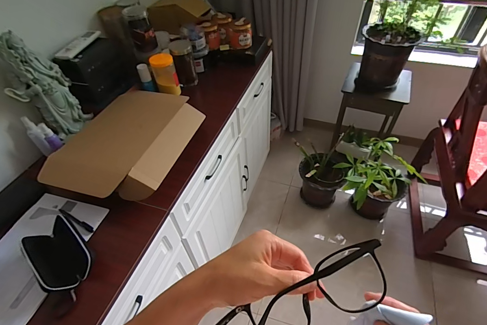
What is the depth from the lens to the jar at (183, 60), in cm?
107.1
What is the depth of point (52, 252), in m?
0.565
